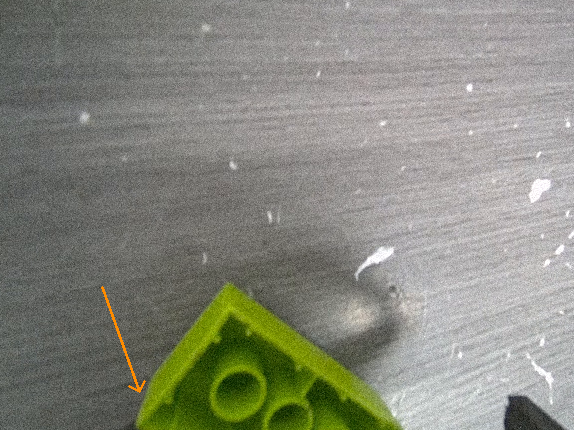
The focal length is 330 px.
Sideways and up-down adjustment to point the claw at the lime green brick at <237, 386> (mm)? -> left by 25 mm, up by 17 mm
